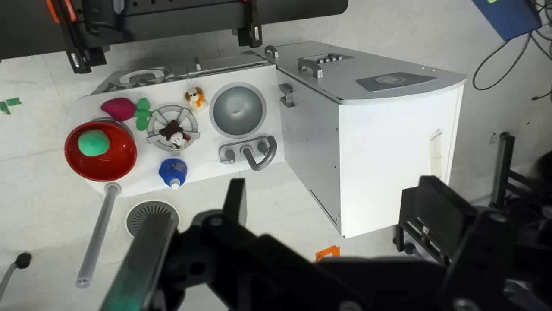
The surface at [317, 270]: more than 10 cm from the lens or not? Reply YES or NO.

NO.

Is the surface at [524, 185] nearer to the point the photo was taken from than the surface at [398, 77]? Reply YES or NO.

NO.

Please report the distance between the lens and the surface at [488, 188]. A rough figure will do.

207 cm.

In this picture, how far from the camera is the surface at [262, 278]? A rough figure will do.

9 cm.

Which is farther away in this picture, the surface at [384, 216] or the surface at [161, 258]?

The surface at [384, 216].

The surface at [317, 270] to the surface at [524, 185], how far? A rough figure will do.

250 cm.

